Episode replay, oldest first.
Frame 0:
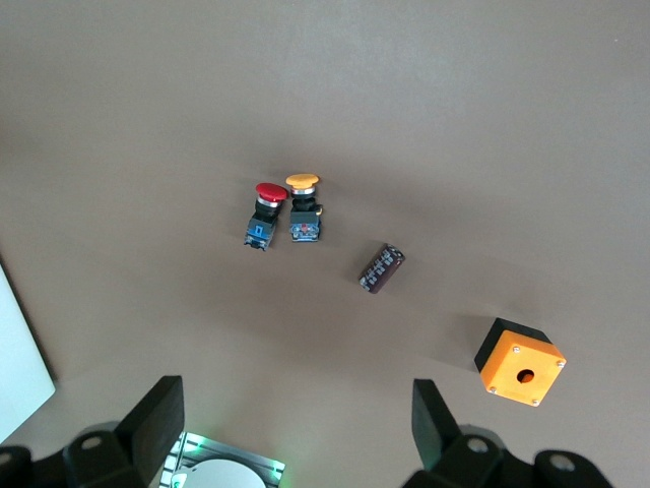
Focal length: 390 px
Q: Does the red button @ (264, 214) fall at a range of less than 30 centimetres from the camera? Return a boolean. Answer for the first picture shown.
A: False
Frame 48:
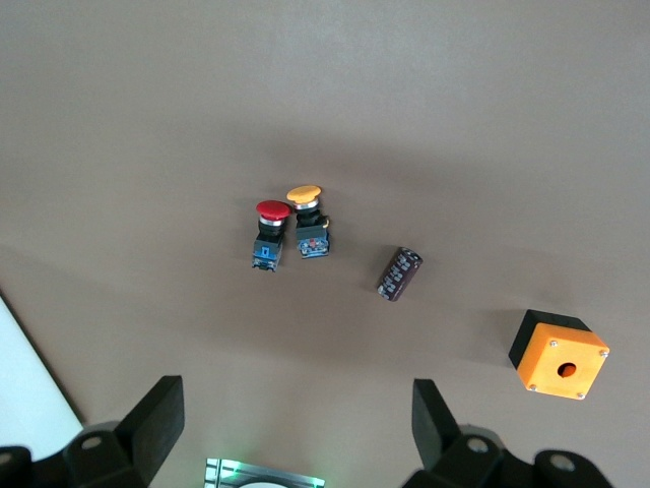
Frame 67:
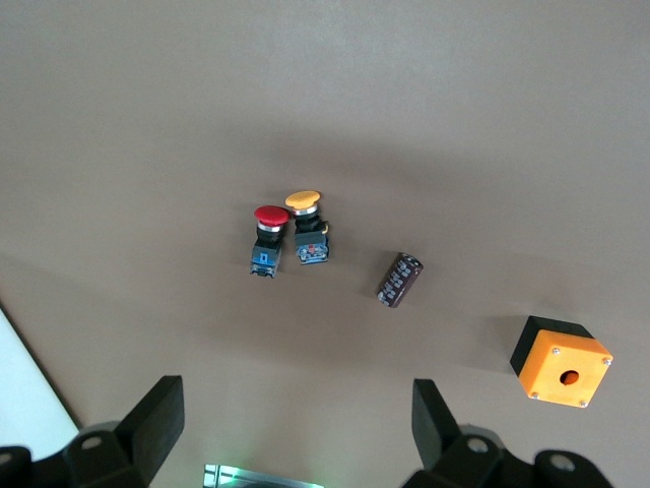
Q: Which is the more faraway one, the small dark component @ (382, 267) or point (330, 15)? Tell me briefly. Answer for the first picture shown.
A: The small dark component @ (382, 267), I'd say.
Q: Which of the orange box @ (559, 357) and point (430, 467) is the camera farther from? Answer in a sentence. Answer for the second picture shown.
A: The orange box @ (559, 357) sits farther back.
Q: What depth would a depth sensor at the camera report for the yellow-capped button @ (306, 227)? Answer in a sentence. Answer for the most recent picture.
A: The yellow-capped button @ (306, 227) sits about 44.1 centimetres away.
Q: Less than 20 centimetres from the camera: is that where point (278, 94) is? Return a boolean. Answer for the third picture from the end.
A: False
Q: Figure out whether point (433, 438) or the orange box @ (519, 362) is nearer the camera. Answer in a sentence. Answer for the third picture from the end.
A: Pretty sure it's point (433, 438).
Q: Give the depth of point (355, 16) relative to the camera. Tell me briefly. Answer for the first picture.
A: 42.1 centimetres, roughly.
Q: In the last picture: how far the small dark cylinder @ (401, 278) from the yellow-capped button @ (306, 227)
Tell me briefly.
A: Looks like 12.5 centimetres.
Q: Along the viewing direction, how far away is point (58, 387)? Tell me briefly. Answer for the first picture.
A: Approximately 64.1 centimetres.
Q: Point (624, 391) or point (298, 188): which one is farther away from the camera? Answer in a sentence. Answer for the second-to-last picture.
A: Point (624, 391) lies farther out.
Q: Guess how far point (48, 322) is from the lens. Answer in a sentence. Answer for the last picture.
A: Point (48, 322) sits about 55.1 centimetres away.
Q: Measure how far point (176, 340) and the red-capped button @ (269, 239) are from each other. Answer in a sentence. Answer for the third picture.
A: It comes to 22.6 centimetres.
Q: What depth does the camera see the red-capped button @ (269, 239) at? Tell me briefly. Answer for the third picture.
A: 44.3 centimetres from the camera.
